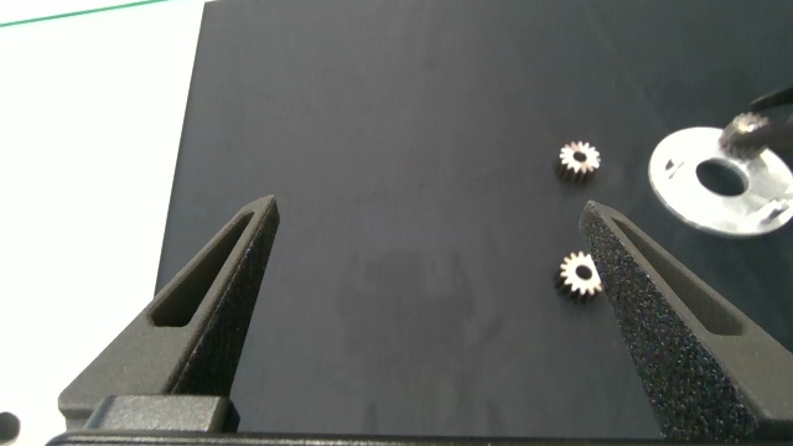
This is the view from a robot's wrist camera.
Input: Does the width of the gear @ (579,155) exceed 10 cm?
Output: No.
Input: What's the depth of the gear @ (579,155) in this frame? [cm] Just the number.
Output: 43.9
